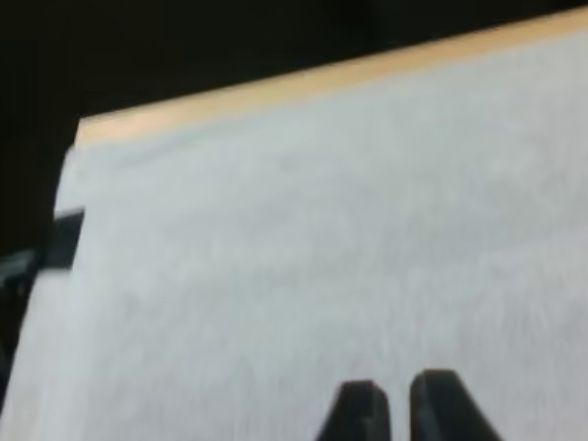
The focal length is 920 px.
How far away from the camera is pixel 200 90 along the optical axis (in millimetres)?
1028

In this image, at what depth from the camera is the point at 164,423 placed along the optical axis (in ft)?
1.797

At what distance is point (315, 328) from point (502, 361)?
0.122 metres

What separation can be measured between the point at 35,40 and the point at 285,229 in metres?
0.520

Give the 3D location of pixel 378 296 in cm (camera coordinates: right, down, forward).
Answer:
(5.4, 4.9, 58.9)

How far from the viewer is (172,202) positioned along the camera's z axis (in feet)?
2.413

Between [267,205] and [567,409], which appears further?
[267,205]

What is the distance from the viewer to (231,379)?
0.562 m

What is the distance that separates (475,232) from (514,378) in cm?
13.4

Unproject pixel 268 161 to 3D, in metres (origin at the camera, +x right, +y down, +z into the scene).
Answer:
(-0.020, -0.048, 0.749)

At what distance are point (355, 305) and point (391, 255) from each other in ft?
0.166

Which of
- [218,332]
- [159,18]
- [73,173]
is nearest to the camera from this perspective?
[218,332]

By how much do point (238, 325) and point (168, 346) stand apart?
0.153 feet

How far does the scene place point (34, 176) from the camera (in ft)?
3.878

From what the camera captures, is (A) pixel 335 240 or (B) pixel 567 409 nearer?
(B) pixel 567 409

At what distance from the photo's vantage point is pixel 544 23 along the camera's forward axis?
2.696ft

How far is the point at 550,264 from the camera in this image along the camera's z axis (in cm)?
57.2

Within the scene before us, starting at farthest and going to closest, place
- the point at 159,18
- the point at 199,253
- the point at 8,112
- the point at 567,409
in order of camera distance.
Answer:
1. the point at 8,112
2. the point at 159,18
3. the point at 199,253
4. the point at 567,409

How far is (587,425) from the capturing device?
0.469 meters

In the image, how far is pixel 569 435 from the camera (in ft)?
1.531

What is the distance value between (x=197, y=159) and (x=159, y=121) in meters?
0.088

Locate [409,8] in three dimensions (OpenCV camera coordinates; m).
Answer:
(0.111, -0.203, 0.882)

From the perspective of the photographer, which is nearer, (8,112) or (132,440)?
(132,440)
